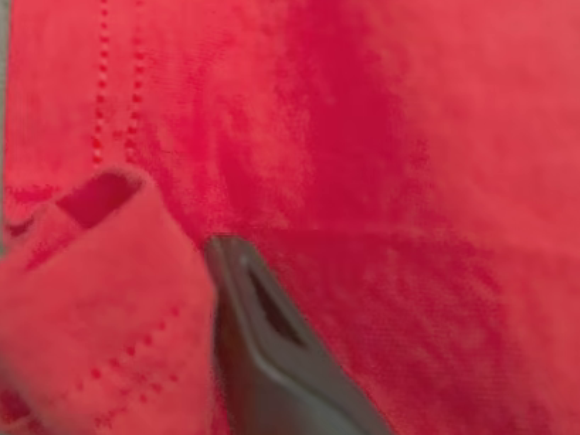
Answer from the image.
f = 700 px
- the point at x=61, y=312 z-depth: 8.1 centimeters
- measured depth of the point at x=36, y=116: 10.1 centimeters
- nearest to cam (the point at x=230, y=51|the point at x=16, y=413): the point at x=16, y=413
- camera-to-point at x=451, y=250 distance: 10.6 centimeters
